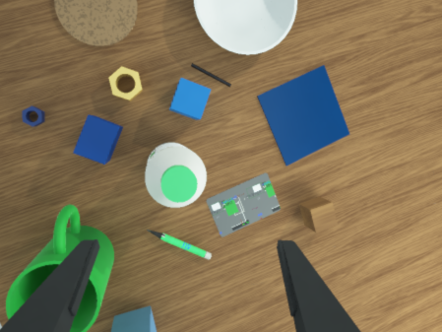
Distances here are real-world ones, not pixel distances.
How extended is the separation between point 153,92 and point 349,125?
25.8cm

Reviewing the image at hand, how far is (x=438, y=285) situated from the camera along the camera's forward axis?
485 millimetres

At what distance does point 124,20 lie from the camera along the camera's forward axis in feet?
1.13

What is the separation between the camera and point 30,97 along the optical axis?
0.34 metres

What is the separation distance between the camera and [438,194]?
46.6 cm

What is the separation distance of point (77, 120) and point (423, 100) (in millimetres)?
454

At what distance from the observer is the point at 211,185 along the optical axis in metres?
0.39

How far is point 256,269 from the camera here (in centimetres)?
42.0

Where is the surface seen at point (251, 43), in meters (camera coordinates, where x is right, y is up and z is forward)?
(0.036, 0.145, 0.371)

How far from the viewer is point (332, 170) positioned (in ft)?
1.40

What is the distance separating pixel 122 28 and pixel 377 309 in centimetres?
50.8

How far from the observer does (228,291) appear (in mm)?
415

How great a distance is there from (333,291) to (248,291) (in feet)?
0.40

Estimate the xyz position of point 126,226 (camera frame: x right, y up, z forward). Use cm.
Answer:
(-11.4, -7.2, 37.7)
